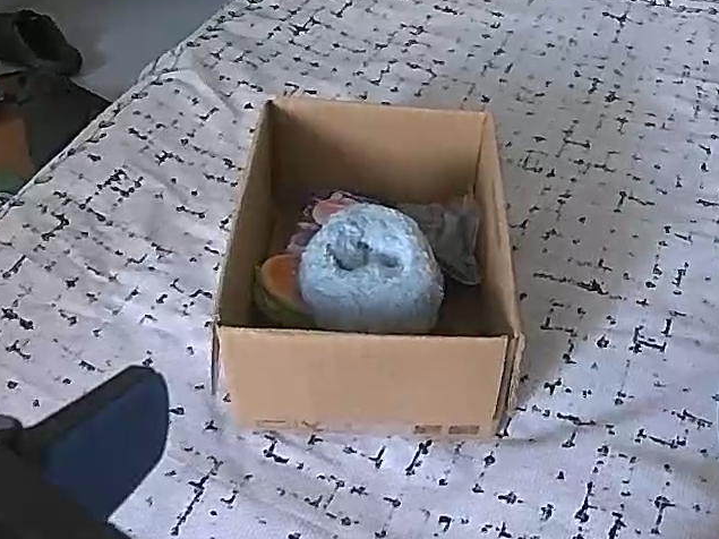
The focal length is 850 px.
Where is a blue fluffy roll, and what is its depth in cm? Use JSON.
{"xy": [373, 276], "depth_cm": 45.6}
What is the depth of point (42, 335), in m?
0.489
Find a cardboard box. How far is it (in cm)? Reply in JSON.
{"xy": [447, 384], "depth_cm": 42.8}
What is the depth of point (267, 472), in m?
0.445
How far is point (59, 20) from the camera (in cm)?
164.1
